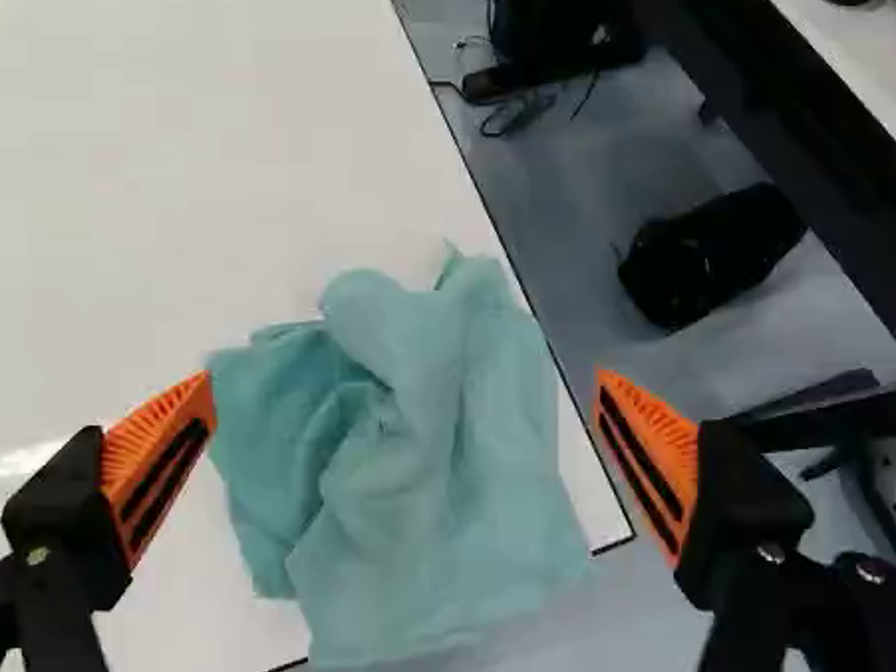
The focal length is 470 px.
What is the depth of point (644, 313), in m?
1.163
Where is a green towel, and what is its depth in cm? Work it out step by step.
Position in the image: (386, 438)
Opposite edges: (338, 278), (456, 639)
Size in the image = sqrt((456 - 338)^2 + (639 - 278)^2) = 380 px
Physical size ≈ 20.1 cm
Distance from the camera = focal length * physical size / size in the image = 470 * 20.1 / 380 = 24.9 cm
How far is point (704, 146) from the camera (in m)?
1.384
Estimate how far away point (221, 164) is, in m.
0.409
